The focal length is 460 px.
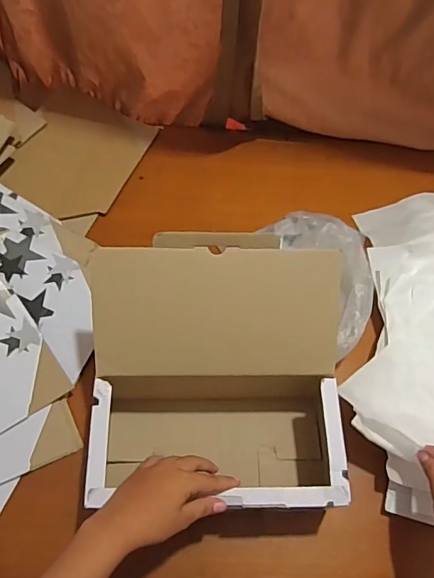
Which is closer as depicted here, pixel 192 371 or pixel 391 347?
pixel 192 371

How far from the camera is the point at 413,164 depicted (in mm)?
866

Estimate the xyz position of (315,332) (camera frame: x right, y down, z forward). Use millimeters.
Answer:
(114, 57, 530)

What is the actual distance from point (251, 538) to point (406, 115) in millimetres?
711

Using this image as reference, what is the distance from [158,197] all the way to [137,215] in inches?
2.00

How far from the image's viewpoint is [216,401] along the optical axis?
61.2 cm

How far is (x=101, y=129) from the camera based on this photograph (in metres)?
0.842

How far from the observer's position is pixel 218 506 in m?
0.445

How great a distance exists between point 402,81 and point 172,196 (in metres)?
0.400

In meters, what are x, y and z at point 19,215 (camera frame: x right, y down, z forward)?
(-0.295, -0.101, 0.707)

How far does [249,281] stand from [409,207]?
15.27 inches

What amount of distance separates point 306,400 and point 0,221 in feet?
1.675

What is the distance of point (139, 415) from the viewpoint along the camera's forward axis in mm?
594

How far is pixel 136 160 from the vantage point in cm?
82.2

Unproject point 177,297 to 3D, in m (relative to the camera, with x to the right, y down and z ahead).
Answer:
(-0.045, 0.016, 0.520)

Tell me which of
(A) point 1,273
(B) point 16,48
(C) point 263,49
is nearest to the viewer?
(A) point 1,273

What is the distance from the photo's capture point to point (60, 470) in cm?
56.1

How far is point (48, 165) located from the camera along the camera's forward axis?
0.783 metres

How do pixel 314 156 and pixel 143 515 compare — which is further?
pixel 314 156

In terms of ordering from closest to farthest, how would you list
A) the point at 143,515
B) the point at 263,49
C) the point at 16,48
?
the point at 143,515, the point at 263,49, the point at 16,48

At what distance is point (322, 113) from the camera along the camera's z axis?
0.834 metres

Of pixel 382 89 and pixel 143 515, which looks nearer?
pixel 143 515

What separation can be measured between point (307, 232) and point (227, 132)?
33.6 cm
